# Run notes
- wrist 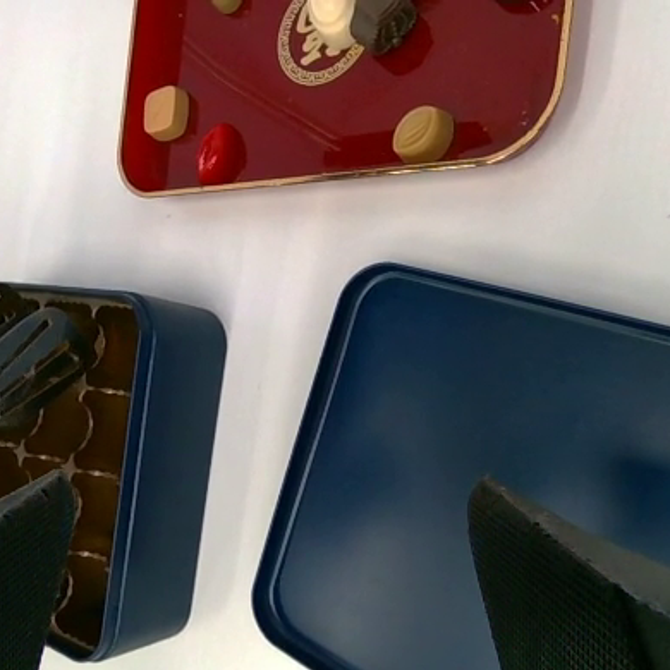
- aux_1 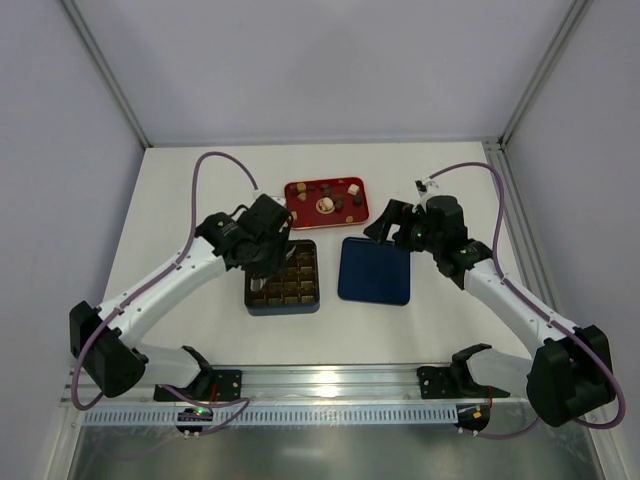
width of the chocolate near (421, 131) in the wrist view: 24 mm
